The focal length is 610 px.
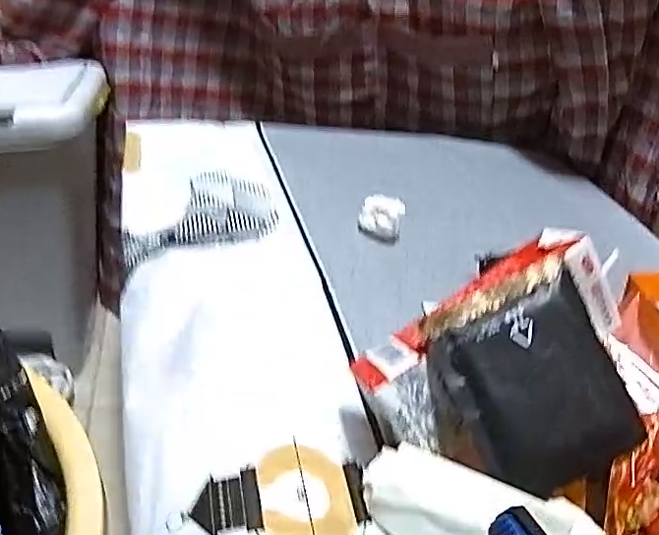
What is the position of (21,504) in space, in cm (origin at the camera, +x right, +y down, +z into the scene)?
(-14.5, 11.1, 24.5)

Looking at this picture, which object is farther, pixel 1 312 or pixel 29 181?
pixel 1 312

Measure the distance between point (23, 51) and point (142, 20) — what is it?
0.496 ft

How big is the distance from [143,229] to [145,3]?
400 millimetres

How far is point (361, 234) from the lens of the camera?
45.0 centimetres

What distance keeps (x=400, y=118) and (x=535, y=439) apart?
0.604m

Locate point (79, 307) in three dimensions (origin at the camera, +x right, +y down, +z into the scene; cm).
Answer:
(-29.3, 4.3, 66.9)

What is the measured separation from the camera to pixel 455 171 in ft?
2.005

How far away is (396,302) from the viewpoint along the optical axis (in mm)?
380

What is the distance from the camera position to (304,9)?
71.5 cm

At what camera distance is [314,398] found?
0.291 meters

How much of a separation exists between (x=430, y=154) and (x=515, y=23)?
187 millimetres

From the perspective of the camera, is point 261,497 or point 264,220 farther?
point 264,220

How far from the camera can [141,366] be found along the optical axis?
32.0 centimetres

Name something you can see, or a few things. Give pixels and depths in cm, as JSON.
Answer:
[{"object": "white packet", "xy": [444, 507], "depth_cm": 21.6}, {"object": "black pouch", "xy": [532, 389], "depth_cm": 22.5}, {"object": "small grey lidded bin", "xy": [11, 193], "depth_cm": 54.2}]

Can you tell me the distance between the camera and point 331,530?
0.226 metres

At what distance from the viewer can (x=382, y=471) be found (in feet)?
0.765
